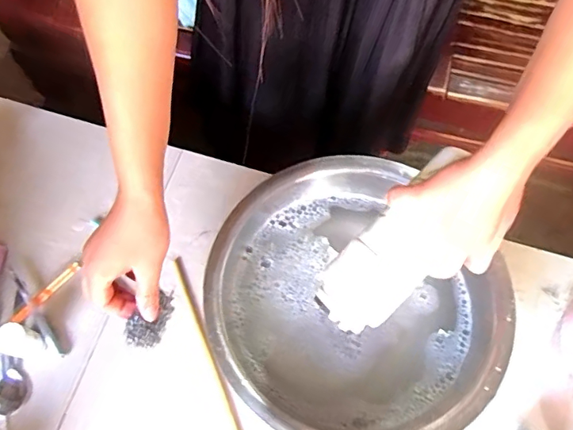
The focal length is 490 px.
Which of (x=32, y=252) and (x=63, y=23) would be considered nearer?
(x=32, y=252)

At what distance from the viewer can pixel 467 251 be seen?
44.4 centimetres

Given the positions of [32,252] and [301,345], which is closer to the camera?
[301,345]

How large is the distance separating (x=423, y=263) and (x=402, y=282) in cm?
2.7

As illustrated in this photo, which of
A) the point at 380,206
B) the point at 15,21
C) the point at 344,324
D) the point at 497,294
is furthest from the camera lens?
the point at 15,21

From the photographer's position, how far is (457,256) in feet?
1.485

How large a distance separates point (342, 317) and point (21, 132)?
0.560 metres

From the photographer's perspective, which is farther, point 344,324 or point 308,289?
point 308,289

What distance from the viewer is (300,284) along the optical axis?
1.890 ft

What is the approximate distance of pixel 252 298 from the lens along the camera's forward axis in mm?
567

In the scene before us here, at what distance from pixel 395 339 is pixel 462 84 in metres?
0.591

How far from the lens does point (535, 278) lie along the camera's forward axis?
0.653 m

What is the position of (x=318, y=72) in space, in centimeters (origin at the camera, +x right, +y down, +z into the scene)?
(5.0, -22.0, 76.0)

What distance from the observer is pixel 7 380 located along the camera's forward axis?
0.561 meters

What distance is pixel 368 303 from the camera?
1.551 ft

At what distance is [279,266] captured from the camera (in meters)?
0.585

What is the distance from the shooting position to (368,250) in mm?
472

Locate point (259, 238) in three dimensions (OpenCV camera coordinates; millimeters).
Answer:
(-33, 29, 597)

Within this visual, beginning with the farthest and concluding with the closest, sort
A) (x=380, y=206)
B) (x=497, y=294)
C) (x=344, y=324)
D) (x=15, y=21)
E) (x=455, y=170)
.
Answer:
(x=15, y=21), (x=380, y=206), (x=497, y=294), (x=344, y=324), (x=455, y=170)

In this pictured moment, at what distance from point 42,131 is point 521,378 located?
2.407 feet

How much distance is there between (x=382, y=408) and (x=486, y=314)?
153mm

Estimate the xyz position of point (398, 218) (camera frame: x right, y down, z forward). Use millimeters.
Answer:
(103, 3, 457)

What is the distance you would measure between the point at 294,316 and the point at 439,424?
18.2 cm
